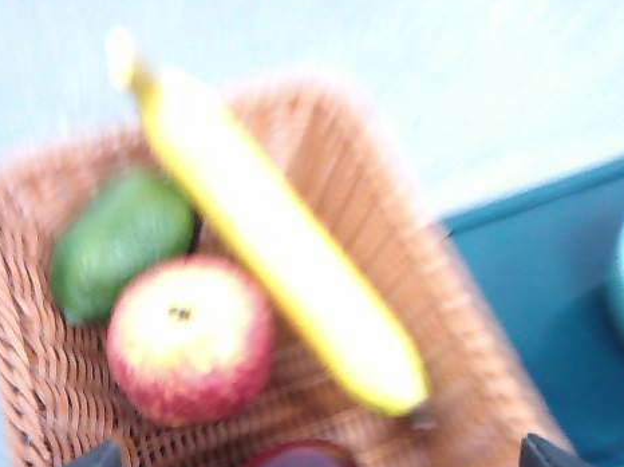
Operator: Which of these two is further from the camera: the green fruit @ [139, 221], the apple @ [193, 324]?
a. the green fruit
b. the apple
Robot: a
Operator: Edge to edge, how wide is the apple @ [193, 324]?
a. 3.8 centimetres
b. 6.9 centimetres
c. 12.5 centimetres
Robot: b
Operator: Say how far the apple @ [193, 324] is from the banana @ [198, 141].
a. 6.4 centimetres
b. 9.1 centimetres
c. 4.5 centimetres
Robot: b
